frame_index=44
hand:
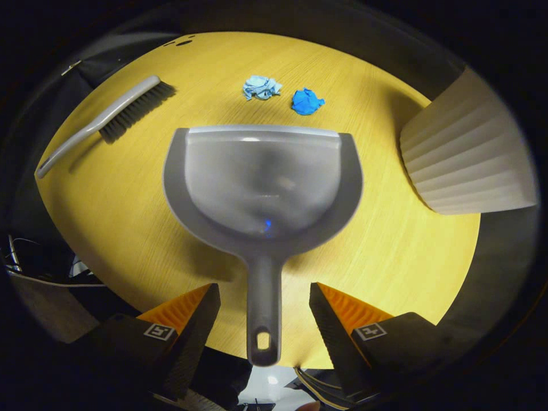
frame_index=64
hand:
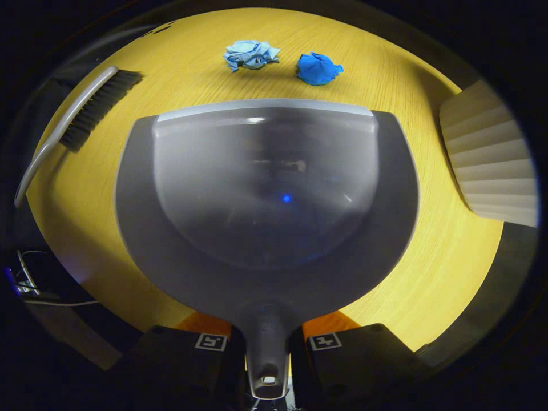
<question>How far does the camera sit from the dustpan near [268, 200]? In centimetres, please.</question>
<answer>14.0</answer>
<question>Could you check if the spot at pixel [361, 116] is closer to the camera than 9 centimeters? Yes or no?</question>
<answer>no</answer>
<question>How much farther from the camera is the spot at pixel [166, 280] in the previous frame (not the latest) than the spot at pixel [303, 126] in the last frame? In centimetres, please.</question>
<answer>3.2</answer>
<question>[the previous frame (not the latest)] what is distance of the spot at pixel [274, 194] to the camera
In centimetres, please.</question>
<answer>17.3</answer>
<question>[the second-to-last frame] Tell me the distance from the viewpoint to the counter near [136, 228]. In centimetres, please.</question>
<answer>16.8</answer>
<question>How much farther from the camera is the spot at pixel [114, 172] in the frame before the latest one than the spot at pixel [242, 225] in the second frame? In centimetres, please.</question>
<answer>3.4</answer>
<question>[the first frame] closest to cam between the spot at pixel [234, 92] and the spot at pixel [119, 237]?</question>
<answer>spot at pixel [119, 237]</answer>
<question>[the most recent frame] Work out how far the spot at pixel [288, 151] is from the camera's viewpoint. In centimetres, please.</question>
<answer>13.5</answer>
